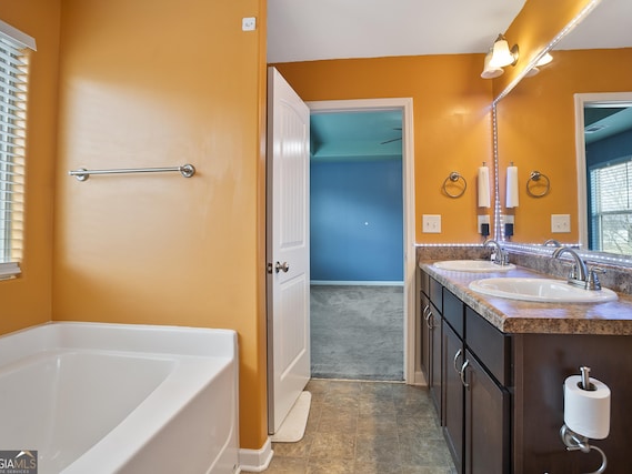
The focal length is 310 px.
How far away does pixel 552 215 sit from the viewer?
154 cm

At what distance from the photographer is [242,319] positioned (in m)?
1.44

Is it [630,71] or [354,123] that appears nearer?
[630,71]

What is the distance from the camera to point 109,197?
5.10 ft

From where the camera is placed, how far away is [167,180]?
151 cm

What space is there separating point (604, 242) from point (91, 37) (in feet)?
8.28

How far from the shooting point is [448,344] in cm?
142

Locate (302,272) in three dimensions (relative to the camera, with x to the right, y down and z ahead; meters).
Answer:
(-0.09, 0.24, 2.07)

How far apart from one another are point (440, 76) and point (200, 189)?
1.88 metres

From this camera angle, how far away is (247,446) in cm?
144

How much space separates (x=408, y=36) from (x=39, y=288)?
2.58 metres

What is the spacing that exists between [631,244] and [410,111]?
1.56 m

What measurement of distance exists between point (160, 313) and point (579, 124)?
2.09 meters

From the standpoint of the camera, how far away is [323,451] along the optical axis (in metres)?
1.55

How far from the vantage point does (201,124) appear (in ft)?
4.87

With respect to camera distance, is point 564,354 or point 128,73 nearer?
point 564,354

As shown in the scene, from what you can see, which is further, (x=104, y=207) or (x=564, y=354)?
(x=104, y=207)

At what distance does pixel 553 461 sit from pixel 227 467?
46.8 inches

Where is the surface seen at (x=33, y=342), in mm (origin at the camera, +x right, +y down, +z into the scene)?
(-1291, 483, 1436)

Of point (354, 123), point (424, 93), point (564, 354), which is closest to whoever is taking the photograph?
point (564, 354)

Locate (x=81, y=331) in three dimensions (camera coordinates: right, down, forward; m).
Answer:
(-1.13, 0.46, 1.51)

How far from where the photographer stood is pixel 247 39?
4.76 feet

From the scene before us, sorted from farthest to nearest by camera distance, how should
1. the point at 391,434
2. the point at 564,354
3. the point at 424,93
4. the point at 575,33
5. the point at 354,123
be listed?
1. the point at 354,123
2. the point at 424,93
3. the point at 391,434
4. the point at 575,33
5. the point at 564,354
